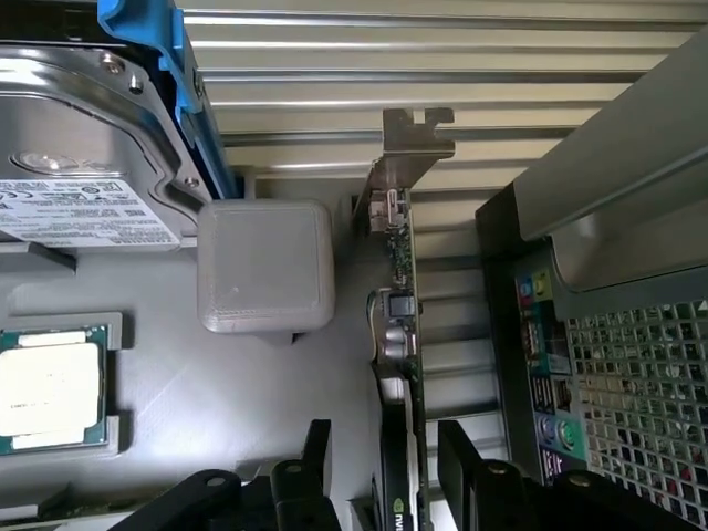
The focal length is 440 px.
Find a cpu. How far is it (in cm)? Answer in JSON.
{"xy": [50, 387], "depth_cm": 19.2}
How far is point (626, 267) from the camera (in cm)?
15.5
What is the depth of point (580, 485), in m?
0.092
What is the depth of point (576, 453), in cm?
18.8
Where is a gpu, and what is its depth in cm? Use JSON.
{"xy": [401, 289], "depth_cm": 16.2}
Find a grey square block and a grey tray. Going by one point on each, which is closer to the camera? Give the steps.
Grey square block: pixel (266, 267), depth ≈ 8.9 cm
Grey tray: pixel (221, 441), depth ≈ 21.1 cm
Compare the depths: 8.9 < 21.1
Closer to the camera: grey square block
